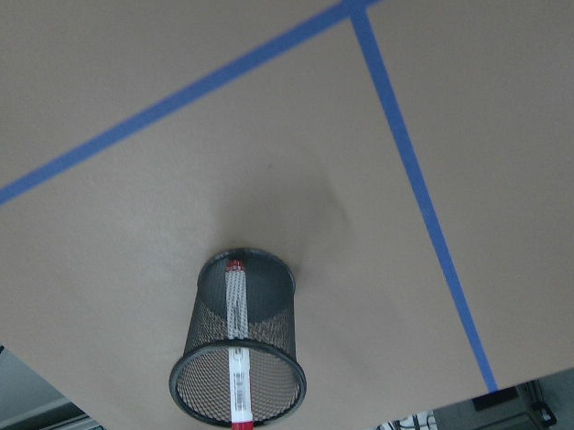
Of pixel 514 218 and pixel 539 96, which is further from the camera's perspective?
pixel 514 218

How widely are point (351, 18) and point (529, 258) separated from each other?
0.25 meters

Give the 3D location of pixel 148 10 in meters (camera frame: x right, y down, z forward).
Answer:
(-0.081, -0.120, 0.250)

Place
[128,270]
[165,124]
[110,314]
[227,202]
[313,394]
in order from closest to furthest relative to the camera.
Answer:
1. [165,124]
2. [227,202]
3. [128,270]
4. [110,314]
5. [313,394]

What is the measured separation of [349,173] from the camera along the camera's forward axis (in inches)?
12.15

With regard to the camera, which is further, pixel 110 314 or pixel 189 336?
pixel 110 314

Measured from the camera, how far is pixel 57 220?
0.33 meters

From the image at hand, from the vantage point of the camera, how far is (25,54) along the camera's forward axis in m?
0.26

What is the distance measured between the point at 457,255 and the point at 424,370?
15.5 cm

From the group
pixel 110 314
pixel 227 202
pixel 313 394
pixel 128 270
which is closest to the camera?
pixel 227 202

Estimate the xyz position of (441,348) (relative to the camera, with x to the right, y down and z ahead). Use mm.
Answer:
(154, 132, 421)

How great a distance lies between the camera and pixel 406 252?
1.148 feet

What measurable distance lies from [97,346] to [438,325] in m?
0.33

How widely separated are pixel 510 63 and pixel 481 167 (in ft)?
0.24

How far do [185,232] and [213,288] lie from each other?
51 mm

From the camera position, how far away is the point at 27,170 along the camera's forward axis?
30.2 cm

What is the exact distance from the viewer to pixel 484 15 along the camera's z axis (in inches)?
9.97

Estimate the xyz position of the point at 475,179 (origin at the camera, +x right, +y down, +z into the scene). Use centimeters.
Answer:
(13.9, -2.6, 31.3)

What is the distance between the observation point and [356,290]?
14.76 inches

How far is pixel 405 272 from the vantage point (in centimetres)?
36.2

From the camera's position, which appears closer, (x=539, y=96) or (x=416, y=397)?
(x=539, y=96)

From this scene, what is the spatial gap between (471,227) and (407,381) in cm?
20.1

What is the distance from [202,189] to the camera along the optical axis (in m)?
0.31
